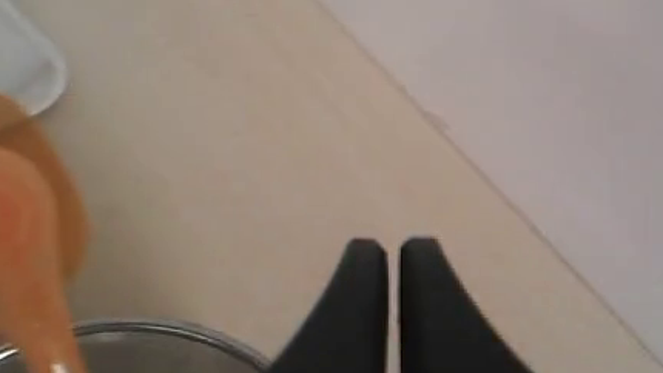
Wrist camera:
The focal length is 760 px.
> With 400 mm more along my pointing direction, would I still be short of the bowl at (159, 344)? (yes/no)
No.
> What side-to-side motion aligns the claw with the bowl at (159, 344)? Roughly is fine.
Around 4 in left.
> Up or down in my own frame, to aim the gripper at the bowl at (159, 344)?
You'd move down.
